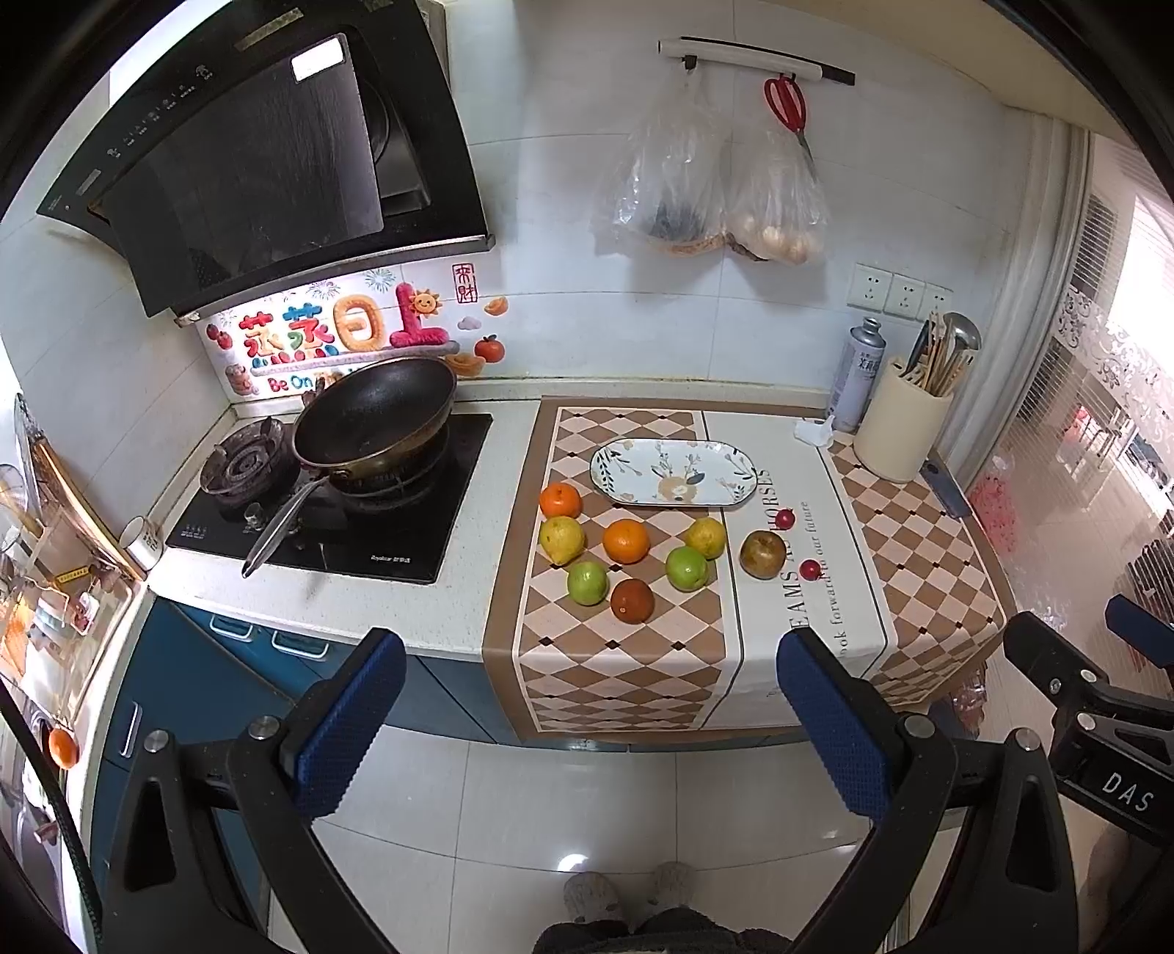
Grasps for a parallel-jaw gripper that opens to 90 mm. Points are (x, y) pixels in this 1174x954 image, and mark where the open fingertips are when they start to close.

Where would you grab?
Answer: [[604, 602], [661, 608]]

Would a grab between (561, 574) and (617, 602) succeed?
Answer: No

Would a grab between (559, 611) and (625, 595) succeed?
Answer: No

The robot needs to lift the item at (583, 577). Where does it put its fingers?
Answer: [[555, 594], [620, 580]]

